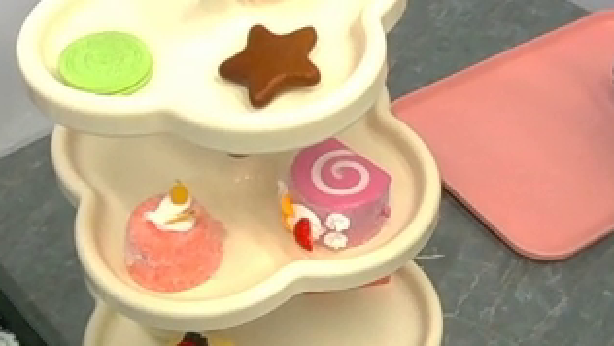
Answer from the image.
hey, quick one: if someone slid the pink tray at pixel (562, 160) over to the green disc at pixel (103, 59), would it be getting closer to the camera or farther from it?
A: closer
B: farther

A: closer

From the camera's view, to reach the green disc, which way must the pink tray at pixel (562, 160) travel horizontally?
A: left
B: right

A: left

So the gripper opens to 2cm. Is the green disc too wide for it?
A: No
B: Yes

B: Yes

